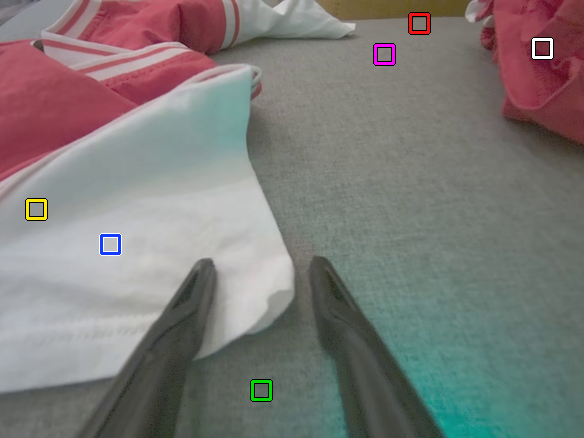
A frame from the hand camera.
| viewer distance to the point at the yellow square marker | 10.5 cm |
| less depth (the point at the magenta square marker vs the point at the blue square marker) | the point at the blue square marker |
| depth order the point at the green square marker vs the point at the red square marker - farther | the point at the red square marker |
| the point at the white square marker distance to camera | 13.5 cm |
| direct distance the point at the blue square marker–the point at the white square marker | 18.7 cm |
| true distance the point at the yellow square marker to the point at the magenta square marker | 22.3 cm |
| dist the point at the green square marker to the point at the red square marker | 31.4 cm |
